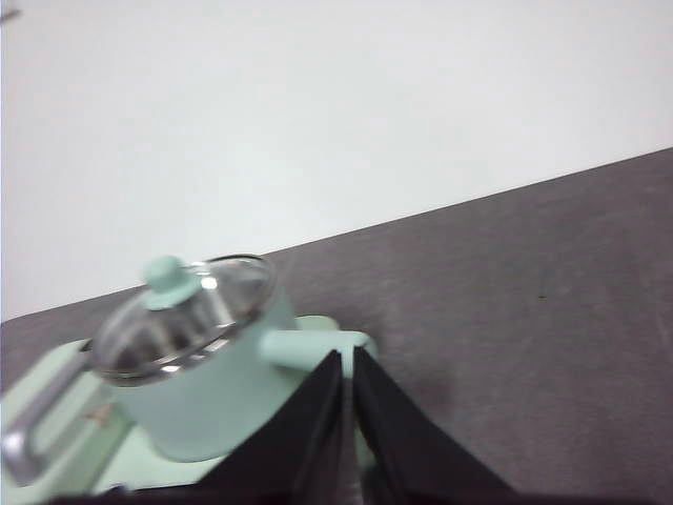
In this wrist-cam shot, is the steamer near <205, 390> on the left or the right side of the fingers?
left
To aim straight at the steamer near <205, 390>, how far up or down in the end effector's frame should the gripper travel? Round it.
14 cm down
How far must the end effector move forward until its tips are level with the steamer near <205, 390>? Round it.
about 17 cm
